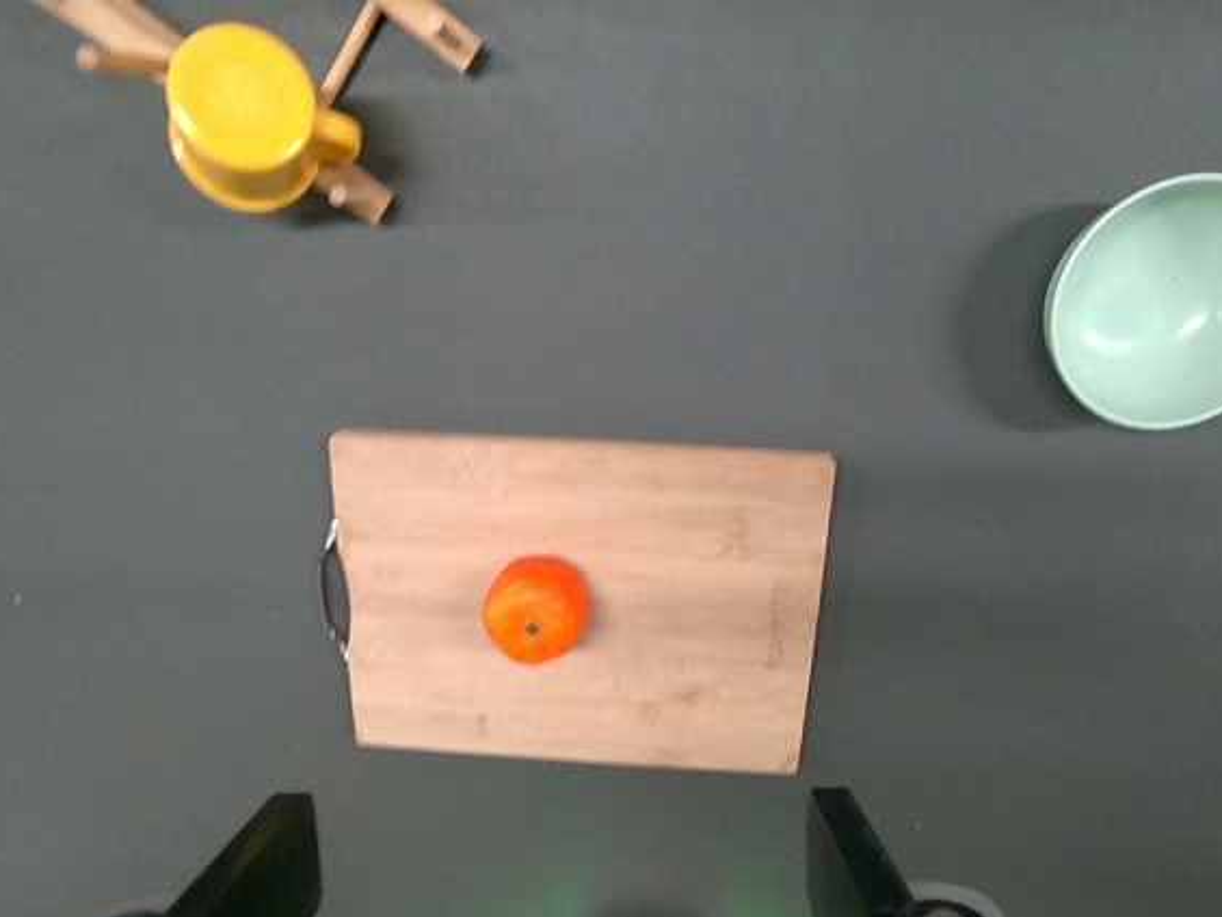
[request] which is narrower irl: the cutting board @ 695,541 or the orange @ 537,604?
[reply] the orange
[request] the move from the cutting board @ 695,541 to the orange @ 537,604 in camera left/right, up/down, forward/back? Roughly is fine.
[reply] 0.10 metres left, 0.04 metres down, 0.04 metres back
